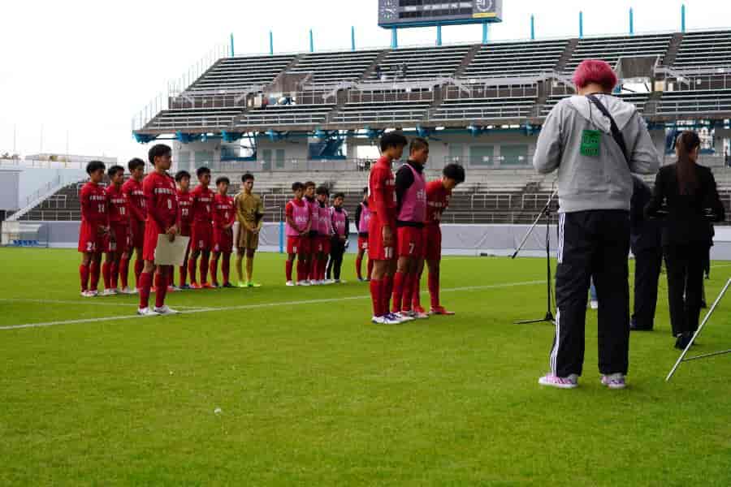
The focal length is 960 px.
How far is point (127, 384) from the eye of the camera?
20.0ft

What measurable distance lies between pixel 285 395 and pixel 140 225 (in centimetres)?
948

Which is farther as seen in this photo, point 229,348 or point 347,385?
point 229,348

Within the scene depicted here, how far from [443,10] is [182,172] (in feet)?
151

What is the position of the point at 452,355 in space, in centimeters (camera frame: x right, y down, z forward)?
(68, 89, 758)

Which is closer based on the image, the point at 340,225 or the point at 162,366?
the point at 162,366

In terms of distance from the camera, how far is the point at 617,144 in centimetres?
597

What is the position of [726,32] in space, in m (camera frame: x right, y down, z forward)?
(19.83, -11.62, 52.88)

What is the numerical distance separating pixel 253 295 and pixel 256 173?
40105 mm

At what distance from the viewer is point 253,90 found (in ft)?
188

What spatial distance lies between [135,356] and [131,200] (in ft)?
21.1

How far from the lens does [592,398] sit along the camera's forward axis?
18.7 feet

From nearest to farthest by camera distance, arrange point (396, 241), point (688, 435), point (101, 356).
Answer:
1. point (688, 435)
2. point (101, 356)
3. point (396, 241)

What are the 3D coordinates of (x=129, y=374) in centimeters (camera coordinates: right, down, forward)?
(-159, 89, 650)

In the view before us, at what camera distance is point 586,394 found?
5867 millimetres

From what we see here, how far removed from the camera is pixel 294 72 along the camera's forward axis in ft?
194

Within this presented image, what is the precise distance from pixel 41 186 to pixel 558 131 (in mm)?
57724

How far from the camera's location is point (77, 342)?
8250 mm

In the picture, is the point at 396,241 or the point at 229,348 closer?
the point at 229,348

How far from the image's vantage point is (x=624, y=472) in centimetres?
402

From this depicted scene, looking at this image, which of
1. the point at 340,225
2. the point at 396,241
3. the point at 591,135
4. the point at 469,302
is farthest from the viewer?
the point at 340,225

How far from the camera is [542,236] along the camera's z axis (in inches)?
1462

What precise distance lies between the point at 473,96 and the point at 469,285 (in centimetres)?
3525
